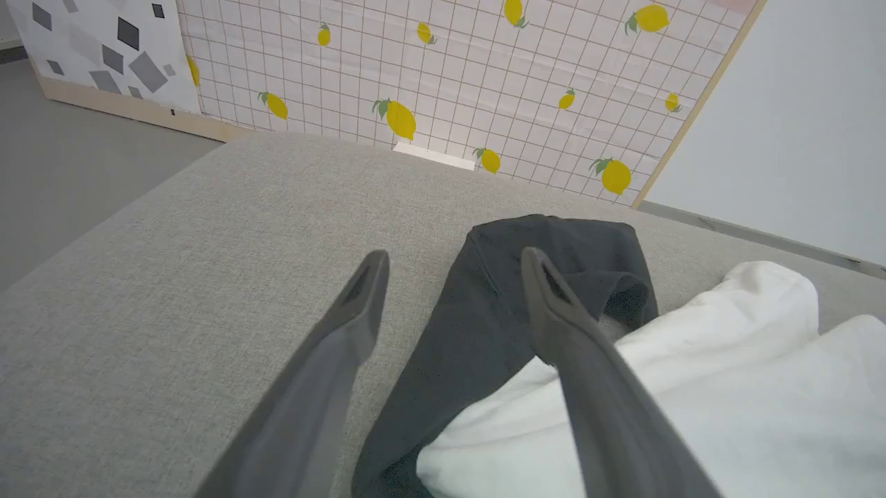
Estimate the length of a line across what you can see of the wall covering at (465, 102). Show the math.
True size ≈ 129.0 cm
Opposite edges: (201, 102), (695, 102)
Size in the image = 695 − 201 = 494 px
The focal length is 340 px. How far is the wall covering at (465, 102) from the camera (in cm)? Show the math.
Depth = focal length × true size / size in the image = 340 × 129.0 / 494 = 88.8 cm
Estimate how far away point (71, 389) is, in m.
0.162
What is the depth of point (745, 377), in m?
0.204
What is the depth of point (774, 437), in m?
0.175
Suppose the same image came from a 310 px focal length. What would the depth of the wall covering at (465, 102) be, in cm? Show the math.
Depth = focal length × true size / size in the image = 310 × 129.0 / 494 = 81.0 cm
